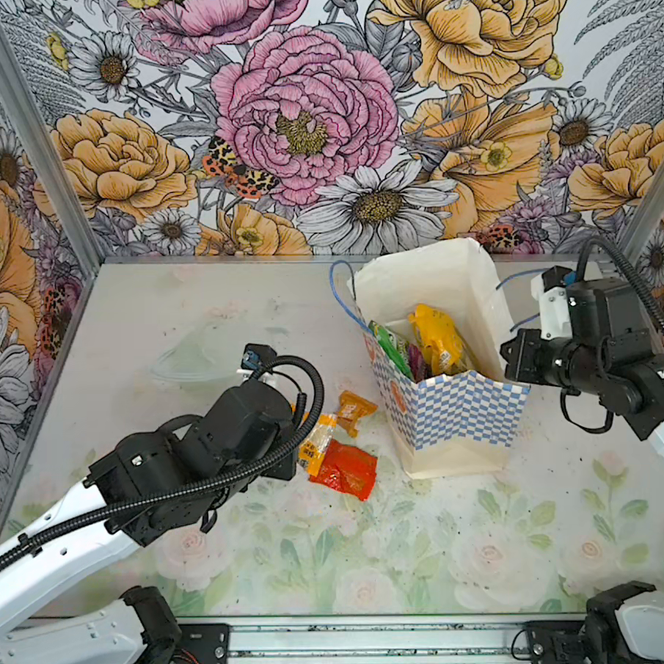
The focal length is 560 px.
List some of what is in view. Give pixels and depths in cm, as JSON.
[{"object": "small orange candy packet", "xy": [353, 407], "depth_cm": 97.5}]
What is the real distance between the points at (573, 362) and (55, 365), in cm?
95.4
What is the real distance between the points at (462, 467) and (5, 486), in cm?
76.7
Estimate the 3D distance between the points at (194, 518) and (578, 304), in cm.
43.5
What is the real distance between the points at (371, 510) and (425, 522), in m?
0.086
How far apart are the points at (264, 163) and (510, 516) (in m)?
0.763
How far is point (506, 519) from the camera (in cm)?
87.6
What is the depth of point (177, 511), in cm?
46.2
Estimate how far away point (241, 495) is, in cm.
89.2
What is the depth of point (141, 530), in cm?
45.5
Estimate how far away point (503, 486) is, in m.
0.910
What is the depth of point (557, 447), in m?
0.954
